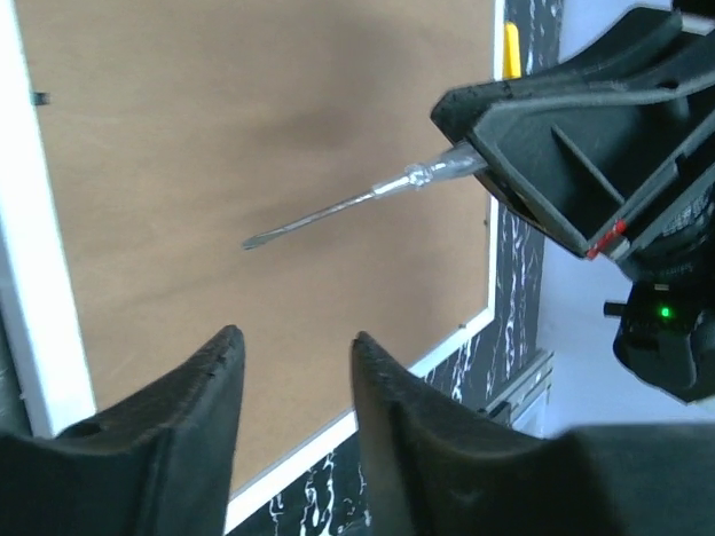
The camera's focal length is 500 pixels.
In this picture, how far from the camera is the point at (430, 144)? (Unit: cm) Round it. Somewhere near 40 cm.
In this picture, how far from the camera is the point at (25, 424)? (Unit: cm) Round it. Somewhere near 19 cm.
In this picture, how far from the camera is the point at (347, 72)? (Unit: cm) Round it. Somewhere near 30 cm.
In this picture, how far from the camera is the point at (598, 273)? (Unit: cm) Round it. Somewhere near 78 cm.
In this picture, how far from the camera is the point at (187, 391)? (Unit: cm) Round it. Somewhere near 9 cm.
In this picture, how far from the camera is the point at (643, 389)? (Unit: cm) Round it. Somewhere near 78 cm.
